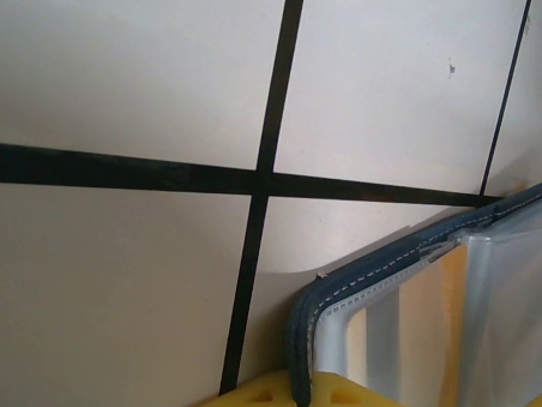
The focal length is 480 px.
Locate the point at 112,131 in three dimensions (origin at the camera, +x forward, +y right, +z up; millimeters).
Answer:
(57, -19, 8)

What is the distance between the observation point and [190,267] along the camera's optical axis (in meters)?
0.070

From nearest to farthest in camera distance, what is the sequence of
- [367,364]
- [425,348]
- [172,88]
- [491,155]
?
[172,88] < [367,364] < [425,348] < [491,155]

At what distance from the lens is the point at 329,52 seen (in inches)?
3.21

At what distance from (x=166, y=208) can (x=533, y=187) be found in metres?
0.158

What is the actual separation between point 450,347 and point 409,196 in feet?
0.177

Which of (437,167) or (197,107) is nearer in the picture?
(197,107)

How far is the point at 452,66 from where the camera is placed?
115 mm

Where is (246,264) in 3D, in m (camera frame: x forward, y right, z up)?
(0.079, -0.004, -0.010)

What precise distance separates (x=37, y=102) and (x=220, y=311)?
0.041 metres

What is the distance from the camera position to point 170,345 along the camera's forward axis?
0.070 metres

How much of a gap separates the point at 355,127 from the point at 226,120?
3.2cm

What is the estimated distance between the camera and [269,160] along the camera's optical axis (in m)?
0.077

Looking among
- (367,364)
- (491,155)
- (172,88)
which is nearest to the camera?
(172,88)

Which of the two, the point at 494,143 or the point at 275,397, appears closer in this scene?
the point at 275,397

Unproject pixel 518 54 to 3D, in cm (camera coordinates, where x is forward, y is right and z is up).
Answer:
(14.5, 7.7, 4.6)

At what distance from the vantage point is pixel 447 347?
0.137m

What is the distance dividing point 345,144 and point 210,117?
0.033 meters

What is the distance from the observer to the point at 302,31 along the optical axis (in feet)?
0.250

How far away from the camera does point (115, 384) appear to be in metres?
0.065

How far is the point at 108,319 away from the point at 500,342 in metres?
0.141

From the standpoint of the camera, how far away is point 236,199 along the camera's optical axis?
74mm

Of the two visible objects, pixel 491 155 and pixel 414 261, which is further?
pixel 491 155
